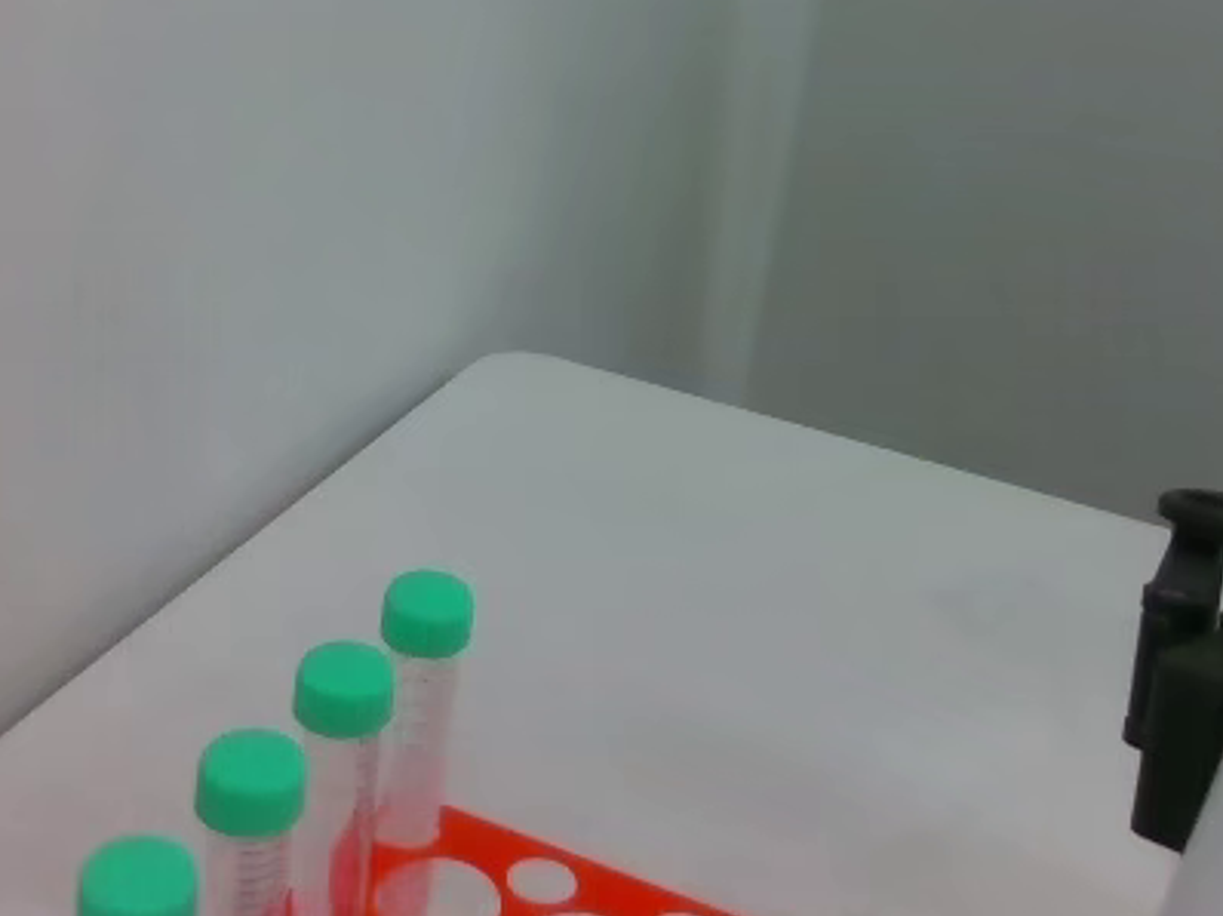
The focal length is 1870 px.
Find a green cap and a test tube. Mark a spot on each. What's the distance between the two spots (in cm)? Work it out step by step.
Green cap: pixel (136, 883), depth: about 38.5 cm
Test tube: pixel (348, 674), depth: about 46.8 cm
Offset across the image: about 3.9 cm
Depth offset = 46.8 - 38.5 = 8.3 cm
Distance = sqrt(offset across the image^2 + depth offset^2) = sqrt(3.9^2 + 8.3^2) = 9.2 cm
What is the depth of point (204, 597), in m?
0.65
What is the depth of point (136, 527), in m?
0.63
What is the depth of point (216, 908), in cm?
43.5
